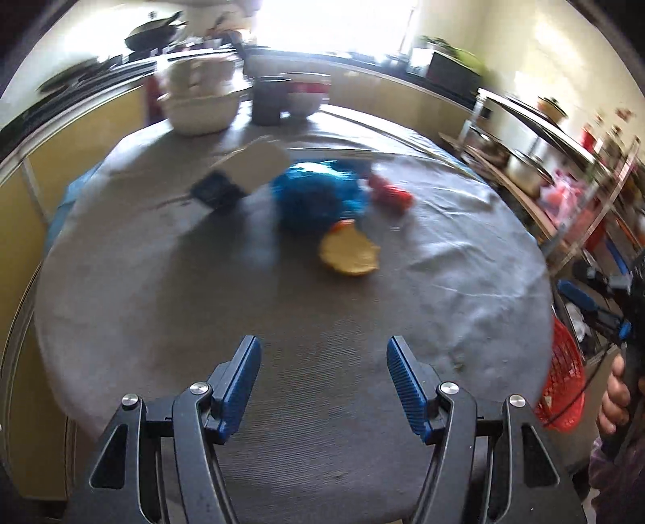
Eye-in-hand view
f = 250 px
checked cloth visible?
no
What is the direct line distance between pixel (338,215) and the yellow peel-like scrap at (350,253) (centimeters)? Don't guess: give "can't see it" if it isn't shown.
approx. 3.7 cm
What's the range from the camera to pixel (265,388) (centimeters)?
approx. 15.3 cm
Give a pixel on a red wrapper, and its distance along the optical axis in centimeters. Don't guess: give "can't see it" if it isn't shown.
(390,192), 30.1 cm
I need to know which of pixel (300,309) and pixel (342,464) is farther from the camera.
pixel (300,309)
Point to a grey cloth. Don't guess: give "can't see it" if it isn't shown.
(202,290)
